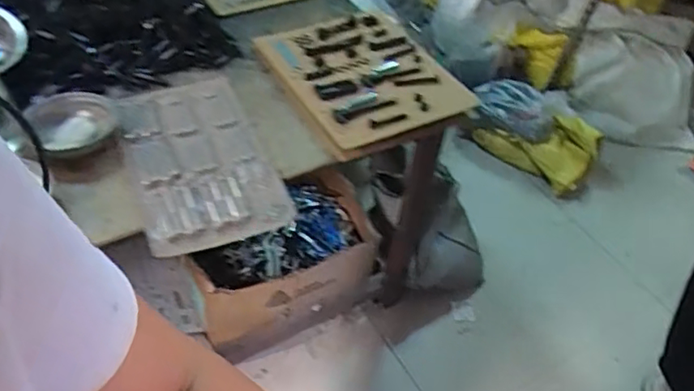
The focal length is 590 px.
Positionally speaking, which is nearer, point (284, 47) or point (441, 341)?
point (284, 47)

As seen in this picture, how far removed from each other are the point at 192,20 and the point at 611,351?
143.8cm

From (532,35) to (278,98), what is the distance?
154.1cm

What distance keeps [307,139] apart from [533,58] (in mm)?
1614

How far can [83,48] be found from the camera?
1.213m

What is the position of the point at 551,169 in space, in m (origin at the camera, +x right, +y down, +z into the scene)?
(0.744, -0.096, 2.152)

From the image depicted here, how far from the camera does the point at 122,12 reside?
126.8cm

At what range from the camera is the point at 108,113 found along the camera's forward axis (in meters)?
1.091

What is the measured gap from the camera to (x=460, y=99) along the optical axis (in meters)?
1.178

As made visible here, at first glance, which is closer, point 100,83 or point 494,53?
point 100,83

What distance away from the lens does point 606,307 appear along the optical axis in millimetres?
1787

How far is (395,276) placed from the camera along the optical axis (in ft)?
5.465

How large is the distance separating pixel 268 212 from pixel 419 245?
72.5 centimetres

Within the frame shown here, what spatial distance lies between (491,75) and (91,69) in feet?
5.630

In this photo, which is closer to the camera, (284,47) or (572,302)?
(284,47)

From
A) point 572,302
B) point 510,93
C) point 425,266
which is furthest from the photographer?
point 510,93

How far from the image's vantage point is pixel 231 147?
106.0cm

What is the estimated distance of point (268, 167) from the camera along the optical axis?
103.5cm

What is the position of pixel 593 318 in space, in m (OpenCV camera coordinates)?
(0.735, 0.367, 1.767)

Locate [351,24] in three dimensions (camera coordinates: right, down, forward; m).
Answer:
(0.010, -0.379, 1.315)

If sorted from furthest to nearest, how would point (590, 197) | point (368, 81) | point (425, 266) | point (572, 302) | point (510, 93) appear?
point (590, 197) > point (510, 93) > point (572, 302) > point (425, 266) > point (368, 81)

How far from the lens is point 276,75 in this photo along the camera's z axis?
1.212 m

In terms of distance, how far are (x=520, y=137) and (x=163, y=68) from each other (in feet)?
4.466
